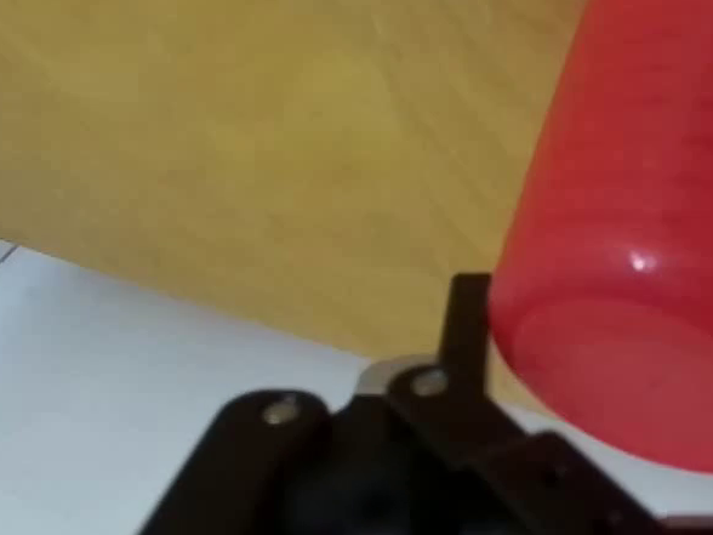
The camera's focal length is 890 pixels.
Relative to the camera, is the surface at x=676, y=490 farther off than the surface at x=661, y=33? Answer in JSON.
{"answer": true}
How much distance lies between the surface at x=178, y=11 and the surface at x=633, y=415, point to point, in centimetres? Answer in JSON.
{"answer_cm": 18.8}
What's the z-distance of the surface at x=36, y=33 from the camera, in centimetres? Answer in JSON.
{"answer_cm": 31.9}
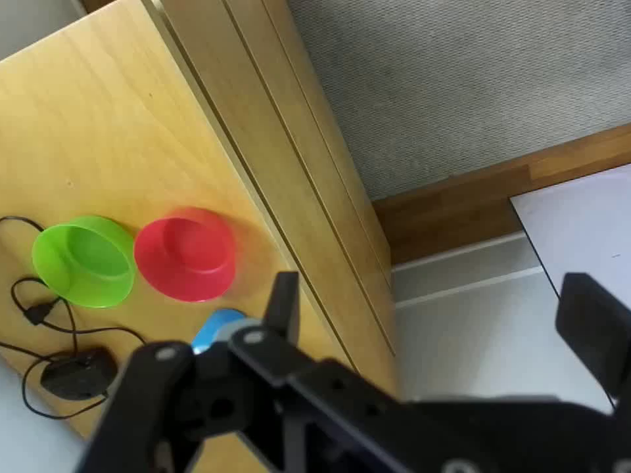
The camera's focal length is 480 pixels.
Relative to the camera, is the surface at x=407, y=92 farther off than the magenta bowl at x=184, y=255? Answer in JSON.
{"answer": true}
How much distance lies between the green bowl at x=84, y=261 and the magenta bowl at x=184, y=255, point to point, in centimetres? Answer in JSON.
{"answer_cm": 13.3}
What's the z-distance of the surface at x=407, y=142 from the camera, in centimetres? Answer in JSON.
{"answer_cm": 130.2}
